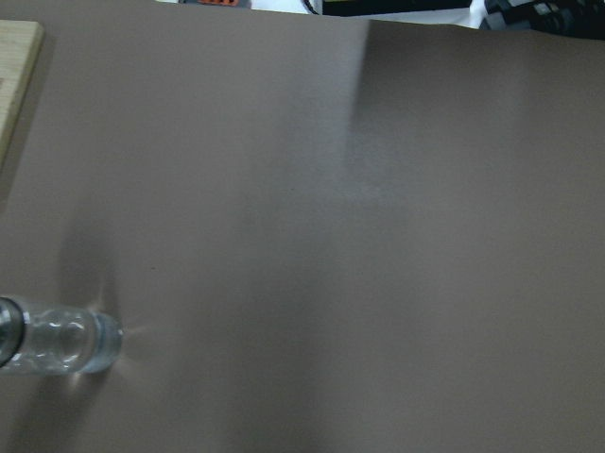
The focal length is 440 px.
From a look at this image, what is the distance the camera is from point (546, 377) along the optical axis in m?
0.426

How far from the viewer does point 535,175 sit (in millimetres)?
482

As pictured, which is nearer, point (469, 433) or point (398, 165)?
point (469, 433)

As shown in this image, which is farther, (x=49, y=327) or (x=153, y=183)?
(x=153, y=183)

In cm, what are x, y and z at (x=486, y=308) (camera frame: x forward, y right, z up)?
(44.6, 18.6, -8.5)

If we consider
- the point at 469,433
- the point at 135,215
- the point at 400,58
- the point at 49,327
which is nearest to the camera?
the point at 49,327

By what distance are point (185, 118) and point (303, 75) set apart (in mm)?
150

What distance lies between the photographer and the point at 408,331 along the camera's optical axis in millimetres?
442

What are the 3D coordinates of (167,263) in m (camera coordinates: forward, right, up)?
(0.470, -0.146, -0.042)

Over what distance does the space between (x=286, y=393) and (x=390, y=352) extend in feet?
0.363

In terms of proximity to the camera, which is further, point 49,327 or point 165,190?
point 165,190

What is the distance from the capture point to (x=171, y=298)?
0.459 meters

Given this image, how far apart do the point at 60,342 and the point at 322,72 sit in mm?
397

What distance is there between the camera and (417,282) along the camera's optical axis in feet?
1.492

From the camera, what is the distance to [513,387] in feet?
1.393

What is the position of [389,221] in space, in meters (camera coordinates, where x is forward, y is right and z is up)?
(0.474, 0.094, 0.004)

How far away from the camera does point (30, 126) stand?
1.708 ft

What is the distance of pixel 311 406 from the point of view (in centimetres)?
42.6

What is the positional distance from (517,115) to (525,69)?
63 mm

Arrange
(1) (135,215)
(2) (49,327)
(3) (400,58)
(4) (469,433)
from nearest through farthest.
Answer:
1. (2) (49,327)
2. (4) (469,433)
3. (1) (135,215)
4. (3) (400,58)

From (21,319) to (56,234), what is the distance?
0.187 meters

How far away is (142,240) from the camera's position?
0.478 metres

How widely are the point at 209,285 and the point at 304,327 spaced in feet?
0.361
